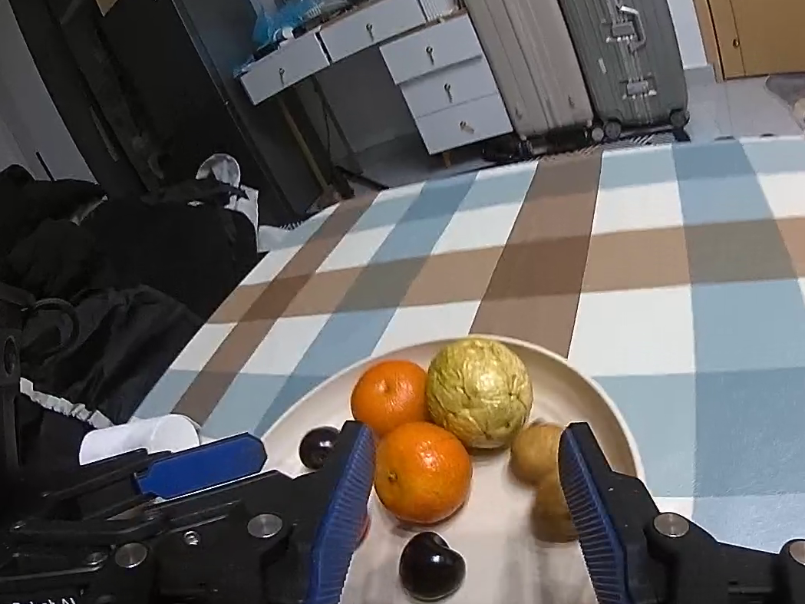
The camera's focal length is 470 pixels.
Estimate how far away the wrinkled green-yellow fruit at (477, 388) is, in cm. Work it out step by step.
Actual span: about 5.0 cm
Endpoints: (434, 355), (524, 425)
Span in the image = sqrt((524 - 434)^2 + (425 - 355)^2) = 114 px
Distance = focal length * actual span / span in the image = 470 * 5.0 / 114 = 20.6 cm
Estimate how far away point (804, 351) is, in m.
0.188
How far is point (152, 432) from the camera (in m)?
0.267
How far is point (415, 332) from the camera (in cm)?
31.7
